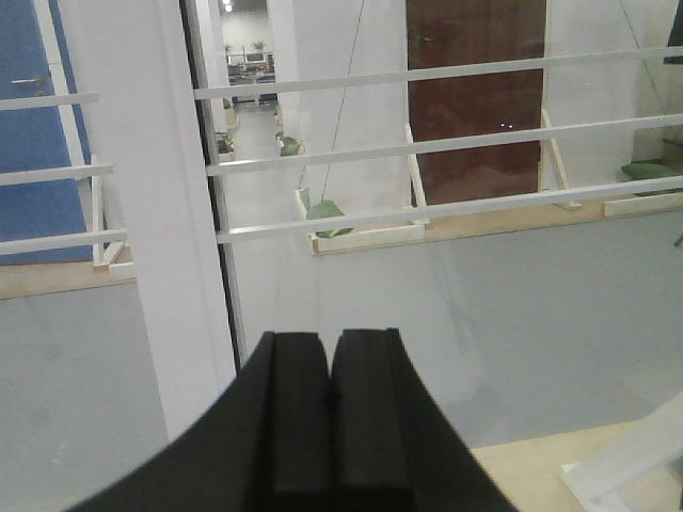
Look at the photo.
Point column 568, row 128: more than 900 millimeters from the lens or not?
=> No
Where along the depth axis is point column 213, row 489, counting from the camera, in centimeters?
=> 6.7 centimeters
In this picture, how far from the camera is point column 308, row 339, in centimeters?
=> 11.0 centimeters
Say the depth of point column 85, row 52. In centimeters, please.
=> 44.5 centimeters
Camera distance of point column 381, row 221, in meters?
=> 0.472 meters
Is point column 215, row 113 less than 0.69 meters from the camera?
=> Yes
